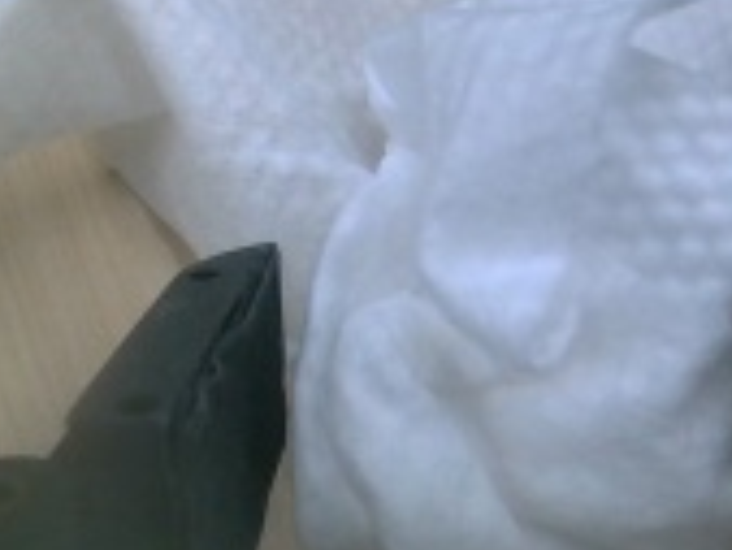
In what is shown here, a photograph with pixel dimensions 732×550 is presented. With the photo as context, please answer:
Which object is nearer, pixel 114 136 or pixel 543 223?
pixel 543 223

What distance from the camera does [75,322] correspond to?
13.0 cm

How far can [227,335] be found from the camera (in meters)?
0.08

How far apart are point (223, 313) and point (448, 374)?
2.0 centimetres

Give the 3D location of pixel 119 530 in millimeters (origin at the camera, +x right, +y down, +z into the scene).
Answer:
(-17, 18, 67)

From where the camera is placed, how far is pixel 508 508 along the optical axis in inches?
3.23

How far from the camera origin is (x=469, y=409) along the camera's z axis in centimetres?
8.3

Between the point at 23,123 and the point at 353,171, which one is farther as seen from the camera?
the point at 23,123

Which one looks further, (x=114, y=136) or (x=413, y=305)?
(x=114, y=136)

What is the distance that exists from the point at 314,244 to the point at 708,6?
0.05 m

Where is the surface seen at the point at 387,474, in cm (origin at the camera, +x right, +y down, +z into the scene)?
(0.2, 1.7, 8.3)

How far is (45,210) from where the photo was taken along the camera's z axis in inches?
5.54

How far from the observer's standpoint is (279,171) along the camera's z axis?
10.0cm

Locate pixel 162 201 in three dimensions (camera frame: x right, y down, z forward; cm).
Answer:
(-2.4, -0.9, 11.5)

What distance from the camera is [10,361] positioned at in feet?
0.42

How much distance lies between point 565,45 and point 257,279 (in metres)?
0.04

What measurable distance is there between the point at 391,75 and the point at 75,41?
0.04m

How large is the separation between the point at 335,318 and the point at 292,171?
0.02m

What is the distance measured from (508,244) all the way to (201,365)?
0.098 ft

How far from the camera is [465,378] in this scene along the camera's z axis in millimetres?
83

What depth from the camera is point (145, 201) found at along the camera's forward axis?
0.14m
